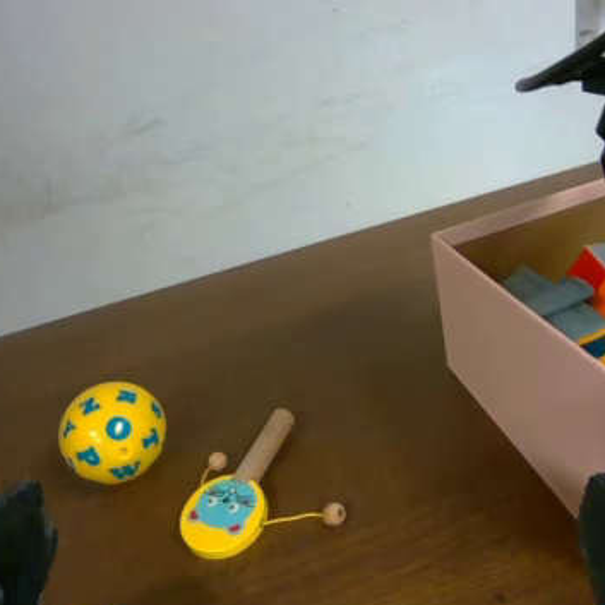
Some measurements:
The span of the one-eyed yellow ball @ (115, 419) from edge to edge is 6.1 centimeters.
